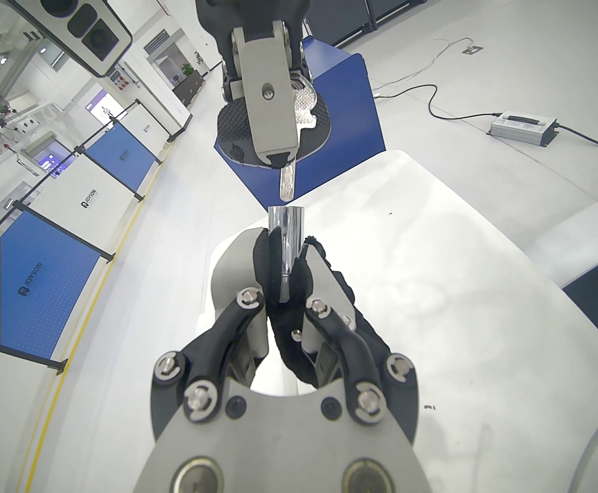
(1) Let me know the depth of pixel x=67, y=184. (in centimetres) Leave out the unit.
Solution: 285.6
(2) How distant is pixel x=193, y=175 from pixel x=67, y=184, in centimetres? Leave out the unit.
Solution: 167.3
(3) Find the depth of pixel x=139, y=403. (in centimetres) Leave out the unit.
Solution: 130.7
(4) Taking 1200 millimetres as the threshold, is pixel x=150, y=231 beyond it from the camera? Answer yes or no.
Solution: Yes.
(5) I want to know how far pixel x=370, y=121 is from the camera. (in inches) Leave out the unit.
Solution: 22.3
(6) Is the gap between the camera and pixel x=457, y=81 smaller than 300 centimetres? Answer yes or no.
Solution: Yes.
